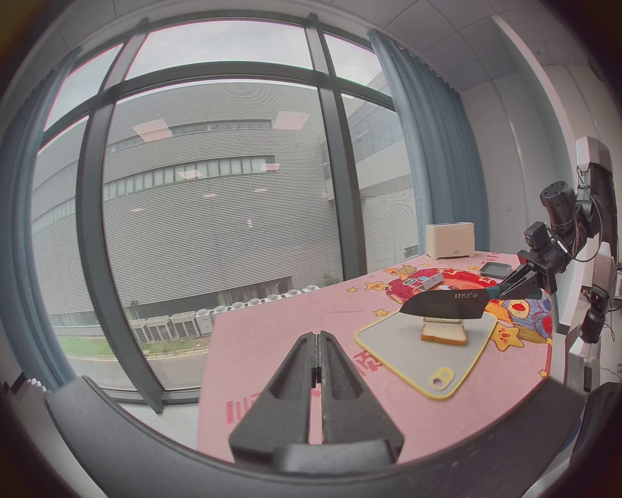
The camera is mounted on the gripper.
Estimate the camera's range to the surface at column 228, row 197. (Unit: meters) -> I'd say 0.808 meters.
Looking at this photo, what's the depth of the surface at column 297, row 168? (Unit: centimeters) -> The surface at column 297, row 168 sits about 93.3 centimeters away.
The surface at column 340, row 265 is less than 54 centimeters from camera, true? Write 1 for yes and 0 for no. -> 0
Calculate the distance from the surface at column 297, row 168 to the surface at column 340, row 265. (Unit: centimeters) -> Close to 65.8 centimeters.
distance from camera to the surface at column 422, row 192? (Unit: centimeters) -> Around 104.2 centimeters.
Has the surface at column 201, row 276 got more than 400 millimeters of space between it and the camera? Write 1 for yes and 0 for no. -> 1
